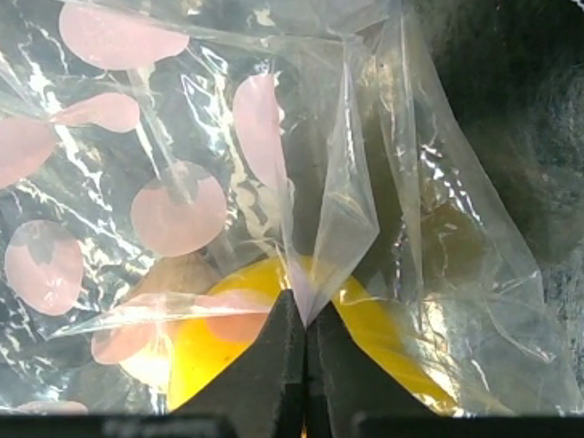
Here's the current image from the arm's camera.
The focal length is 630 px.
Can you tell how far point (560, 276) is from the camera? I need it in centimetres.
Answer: 16.9 centimetres.
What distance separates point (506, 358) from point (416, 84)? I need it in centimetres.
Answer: 8.8 centimetres.
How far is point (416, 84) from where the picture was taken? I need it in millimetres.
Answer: 152 millimetres.
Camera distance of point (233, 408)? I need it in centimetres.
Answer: 8.1 centimetres.
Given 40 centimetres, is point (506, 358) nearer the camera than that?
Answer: Yes.
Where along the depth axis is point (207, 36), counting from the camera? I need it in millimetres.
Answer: 165 millimetres.
